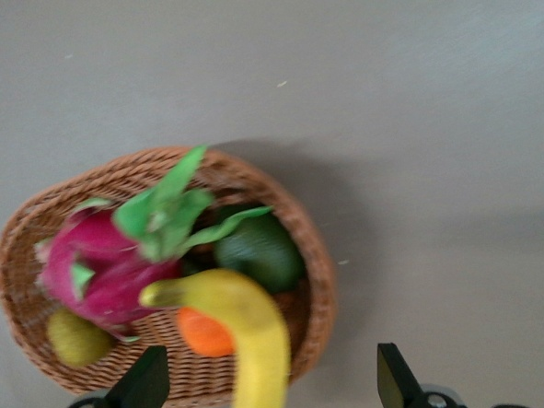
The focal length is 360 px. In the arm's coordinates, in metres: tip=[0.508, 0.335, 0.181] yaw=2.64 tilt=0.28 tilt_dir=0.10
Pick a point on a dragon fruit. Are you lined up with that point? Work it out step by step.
Dragon fruit: pixel (107, 252)
Going straight down, the gripper lands at: (315, 261)
Error right in the image ≈ -0.150 m
Error up in the image ≈ 0.011 m
Image right, in the arm's axes = (cos(yaw), sin(yaw)) = (cos(2.64), sin(2.64)) = (-0.877, 0.481)
Image up, in the arm's axes = (-sin(yaw), cos(yaw)) = (-0.481, -0.877)
Move = error right × image right + error up × image up = -0.150 × (-0.877, 0.481) + 0.011 × (-0.481, -0.877) = (0.126, -0.082) m
Target = tip + move = (0.508, 0.335) + (0.126, -0.082) = (0.634, 0.253) m
Length of the move = √(0.126² + (-0.082)²) = 0.150 m
Lined up (within 0.02 m)? 0.150 ≥ 0.02, so no
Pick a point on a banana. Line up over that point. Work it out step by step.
Banana: pixel (224, 294)
Going straight down, the gripper lands at: (315, 261)
Error right in the image ≈ -0.053 m
Error up in the image ≈ -0.009 m
Image right, in the arm's axes = (cos(yaw), sin(yaw)) = (cos(2.64), sin(2.64)) = (-0.877, 0.481)
Image up, in the arm's axes = (-sin(yaw), cos(yaw)) = (-0.481, -0.877)
Move = error right × image right + error up × image up = -0.053 × (-0.877, 0.481) + (-0.009) × (-0.481, -0.877) = (0.051, -0.018) m
Target = tip + move = (0.508, 0.335) + (0.051, -0.018) = (0.559, 0.317) m
Length of the move = √(0.051² + (-0.018)²) = 0.054 m
Lined up to begin with (within 0.02 m)? 0.054 ≥ 0.02, so no
